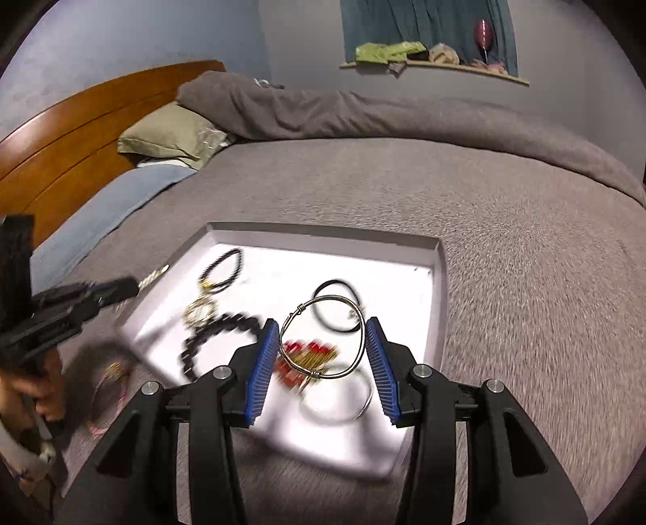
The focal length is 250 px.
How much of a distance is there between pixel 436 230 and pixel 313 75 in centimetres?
216.8

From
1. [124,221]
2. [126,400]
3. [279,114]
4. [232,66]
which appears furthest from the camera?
[232,66]

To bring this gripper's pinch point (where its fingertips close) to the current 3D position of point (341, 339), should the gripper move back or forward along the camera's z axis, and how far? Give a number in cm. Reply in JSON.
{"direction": "forward", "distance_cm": 6.0}

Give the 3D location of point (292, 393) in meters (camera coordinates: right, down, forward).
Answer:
(-0.020, 0.093, 0.161)

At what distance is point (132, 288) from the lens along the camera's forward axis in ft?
0.55

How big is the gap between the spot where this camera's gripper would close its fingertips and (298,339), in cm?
7.4

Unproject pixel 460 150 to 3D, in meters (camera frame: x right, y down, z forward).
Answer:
(0.361, -0.296, 0.518)

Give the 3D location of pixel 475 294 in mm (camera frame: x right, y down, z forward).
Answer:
(143, 27, 195)

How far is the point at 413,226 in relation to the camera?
295 millimetres

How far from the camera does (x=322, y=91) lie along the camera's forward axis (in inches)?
28.09

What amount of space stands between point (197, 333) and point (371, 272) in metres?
0.18

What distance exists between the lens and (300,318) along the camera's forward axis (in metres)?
0.21

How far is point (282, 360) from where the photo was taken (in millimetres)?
177

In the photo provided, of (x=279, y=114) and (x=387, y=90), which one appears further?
(x=387, y=90)

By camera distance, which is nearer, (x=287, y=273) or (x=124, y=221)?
(x=287, y=273)

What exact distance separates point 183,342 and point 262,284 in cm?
10.2

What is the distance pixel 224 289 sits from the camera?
25.5 centimetres

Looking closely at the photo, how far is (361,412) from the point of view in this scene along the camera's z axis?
5.56 inches

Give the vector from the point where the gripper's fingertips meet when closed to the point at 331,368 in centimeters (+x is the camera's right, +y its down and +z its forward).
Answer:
(0.7, 4.0, 4.2)

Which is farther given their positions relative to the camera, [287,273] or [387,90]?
[387,90]

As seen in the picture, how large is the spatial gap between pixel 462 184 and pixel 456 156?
175 mm

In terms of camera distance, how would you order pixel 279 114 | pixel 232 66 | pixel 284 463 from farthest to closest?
pixel 232 66, pixel 279 114, pixel 284 463

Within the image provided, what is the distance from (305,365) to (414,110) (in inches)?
28.85

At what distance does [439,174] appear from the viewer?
1.358 feet

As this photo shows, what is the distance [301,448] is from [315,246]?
196 millimetres

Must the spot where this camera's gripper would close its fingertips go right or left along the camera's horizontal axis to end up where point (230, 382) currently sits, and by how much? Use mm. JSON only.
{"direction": "left", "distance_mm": 31}

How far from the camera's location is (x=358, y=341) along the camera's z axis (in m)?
0.19
